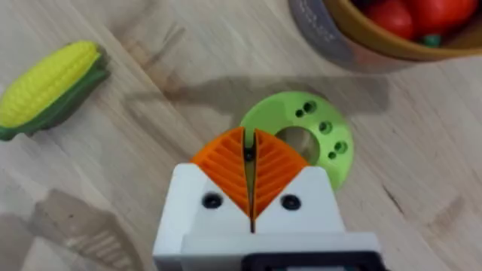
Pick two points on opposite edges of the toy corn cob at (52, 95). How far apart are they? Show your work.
Physical span: about 4.5 cm
Endpoints: (31, 67), (68, 116)
Span in the image = sqrt((68 - 31)^2 + (116 - 67)^2) = 61 px
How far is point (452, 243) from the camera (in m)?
0.234
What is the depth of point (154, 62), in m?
0.212
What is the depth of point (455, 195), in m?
0.229
